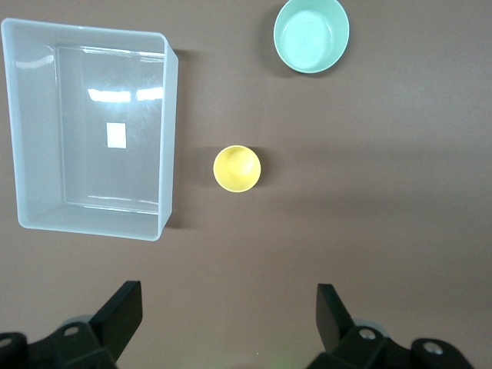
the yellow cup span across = 84 mm
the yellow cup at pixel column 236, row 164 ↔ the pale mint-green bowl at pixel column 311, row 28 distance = 270 mm
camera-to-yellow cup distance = 555 mm
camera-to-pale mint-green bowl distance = 510 mm
